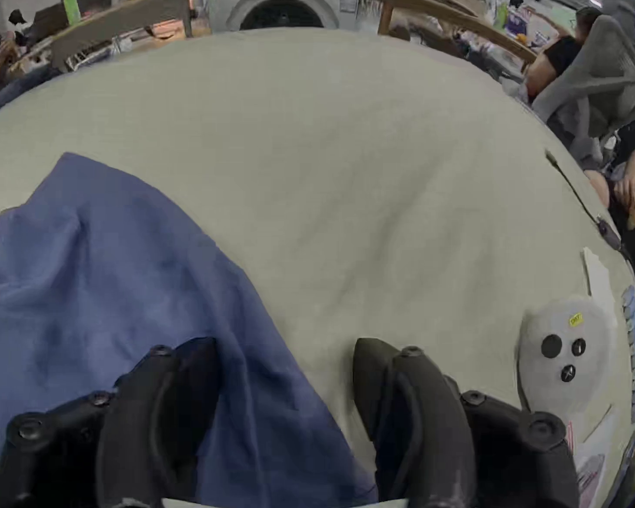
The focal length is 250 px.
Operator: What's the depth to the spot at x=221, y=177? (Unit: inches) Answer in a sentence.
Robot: It's roughly 6in from the lens.
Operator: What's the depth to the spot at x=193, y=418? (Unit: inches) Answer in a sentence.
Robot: It's roughly 3in from the lens.
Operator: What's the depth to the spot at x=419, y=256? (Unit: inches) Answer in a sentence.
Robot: It's roughly 6in from the lens.
